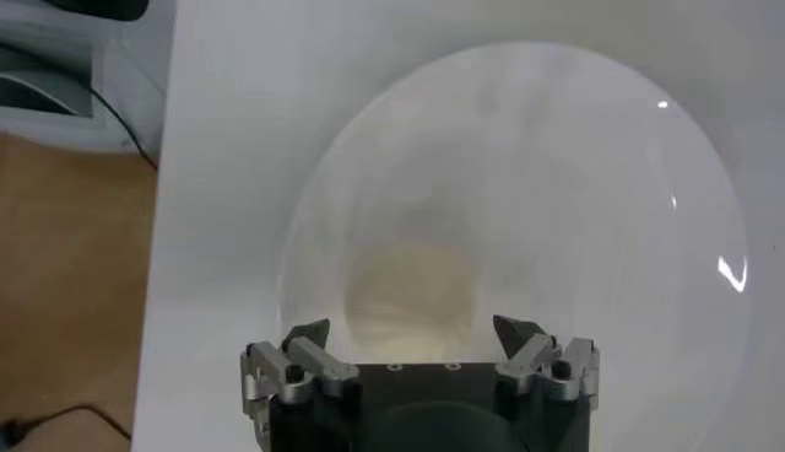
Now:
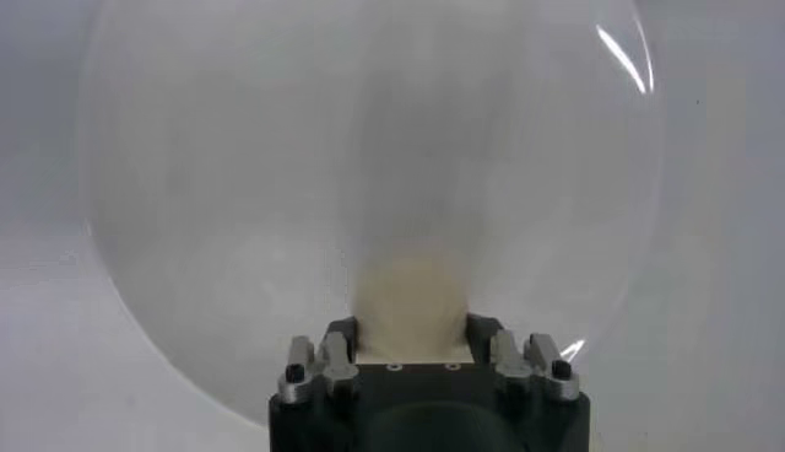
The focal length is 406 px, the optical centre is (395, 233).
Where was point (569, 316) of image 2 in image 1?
[656, 434]
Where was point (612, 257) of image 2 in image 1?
[699, 383]
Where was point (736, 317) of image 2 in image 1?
out of view
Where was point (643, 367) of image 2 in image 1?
out of view
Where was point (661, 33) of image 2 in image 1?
[746, 189]
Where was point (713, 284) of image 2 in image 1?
out of view
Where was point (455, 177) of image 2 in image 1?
[563, 301]
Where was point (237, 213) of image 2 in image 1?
[383, 321]
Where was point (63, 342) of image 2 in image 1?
[226, 417]
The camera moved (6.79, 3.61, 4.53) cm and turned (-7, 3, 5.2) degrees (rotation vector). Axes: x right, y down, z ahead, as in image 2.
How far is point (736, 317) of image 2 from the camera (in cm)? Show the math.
Same point in image 1: out of view, so can't triangulate
Depth ≈ 31.7 cm
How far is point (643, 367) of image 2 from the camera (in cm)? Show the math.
Same point in image 1: out of view, so can't triangulate
Depth ≈ 30.7 cm
